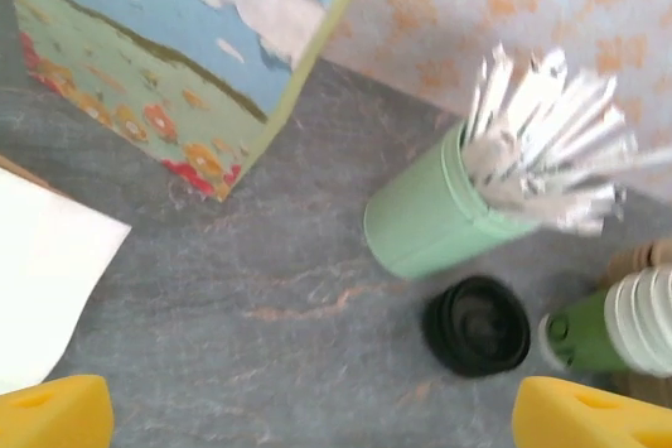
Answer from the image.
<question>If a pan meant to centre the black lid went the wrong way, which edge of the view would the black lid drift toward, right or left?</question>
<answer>Right.</answer>
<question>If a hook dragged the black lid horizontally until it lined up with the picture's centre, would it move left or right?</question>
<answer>Left.</answer>
